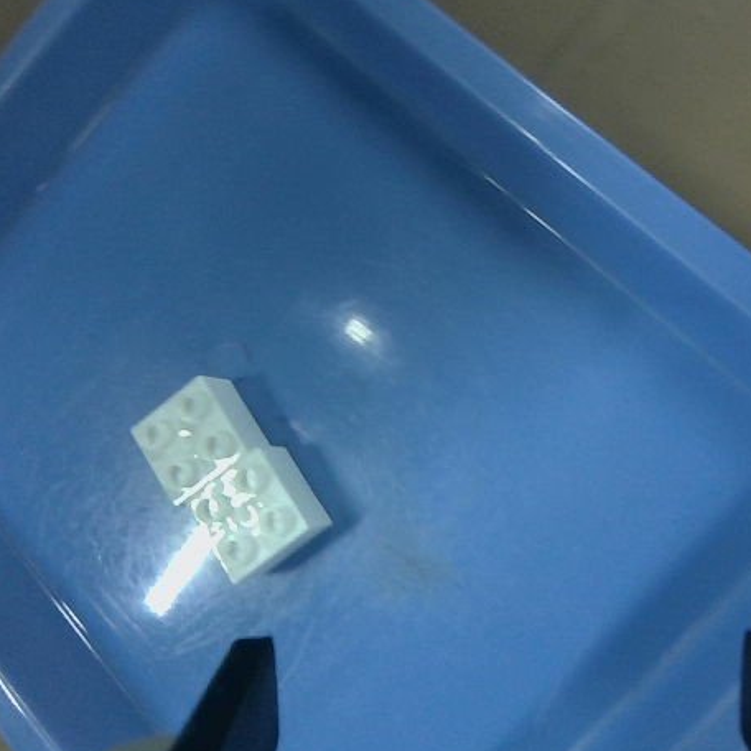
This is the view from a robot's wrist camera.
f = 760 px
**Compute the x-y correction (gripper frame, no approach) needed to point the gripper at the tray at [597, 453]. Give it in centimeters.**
3.4 right, 2.7 up

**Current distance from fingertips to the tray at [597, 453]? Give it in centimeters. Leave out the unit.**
8.9

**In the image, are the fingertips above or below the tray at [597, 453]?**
below

